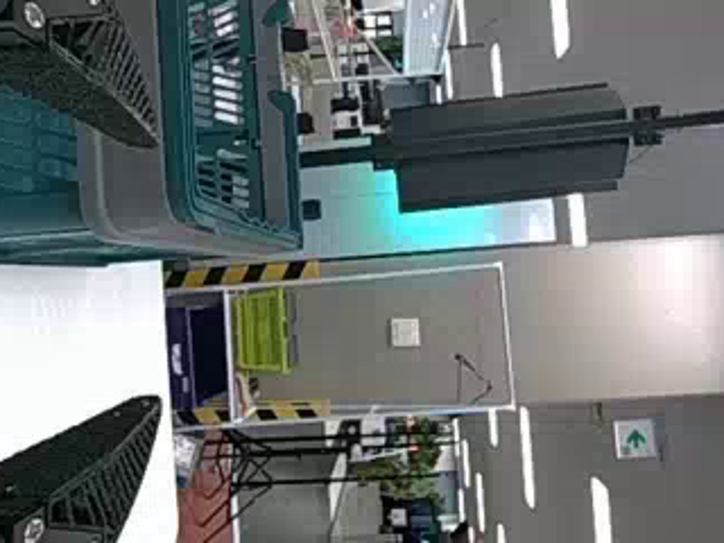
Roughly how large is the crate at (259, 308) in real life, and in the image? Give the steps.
Real size ≈ 31.0 cm
Edges: (260, 292), (266, 369)
Size in pixels = √((266 − 260)² + (369 − 292)²) = 77 px
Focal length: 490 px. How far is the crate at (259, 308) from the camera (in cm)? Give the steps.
Depth = focal length × real size / size in pixels = 490 × 31.0 / 77 = 197.3 cm
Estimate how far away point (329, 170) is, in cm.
230.1
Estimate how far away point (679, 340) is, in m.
2.084
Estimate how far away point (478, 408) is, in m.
1.932
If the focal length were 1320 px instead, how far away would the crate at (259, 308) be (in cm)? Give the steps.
Depth = focal length × real size / size in pixels = 1320 × 31.0 / 77 = 531.4 cm
